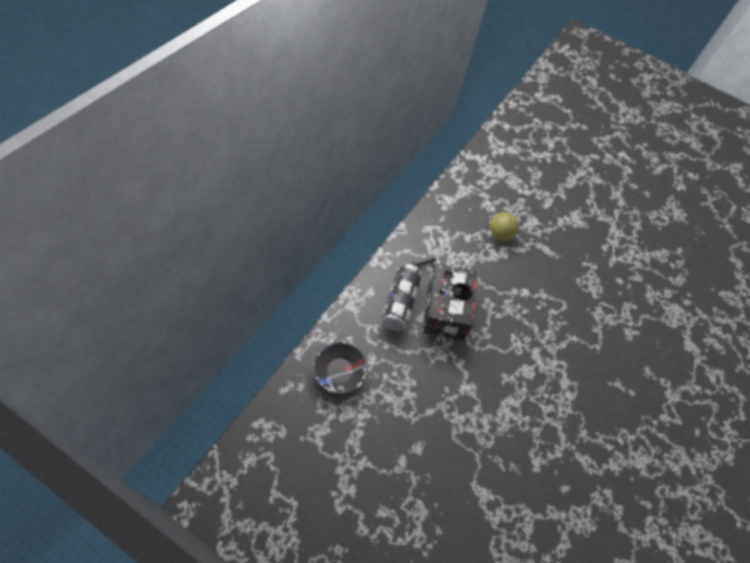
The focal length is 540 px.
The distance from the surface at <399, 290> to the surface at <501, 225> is 29 centimetres.
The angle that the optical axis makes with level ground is 59°.
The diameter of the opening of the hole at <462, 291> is 4 centimetres.
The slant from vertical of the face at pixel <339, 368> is 89°.
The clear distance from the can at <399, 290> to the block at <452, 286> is 2 centimetres.
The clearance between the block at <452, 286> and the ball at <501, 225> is 14 centimetres.
